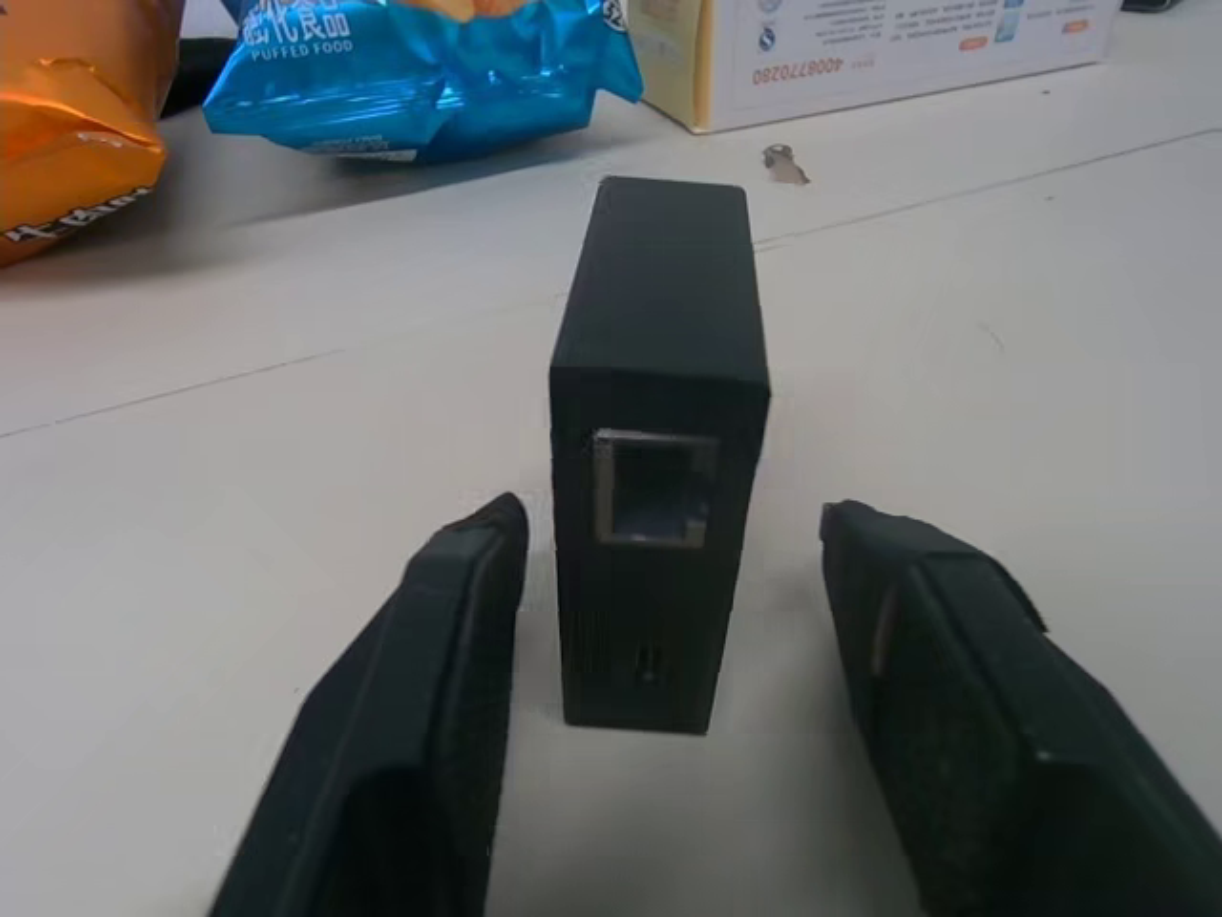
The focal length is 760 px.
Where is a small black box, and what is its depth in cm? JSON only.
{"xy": [659, 440], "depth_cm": 7.1}
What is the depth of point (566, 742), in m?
0.095
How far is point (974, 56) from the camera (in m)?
0.303
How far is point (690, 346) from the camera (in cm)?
7.0
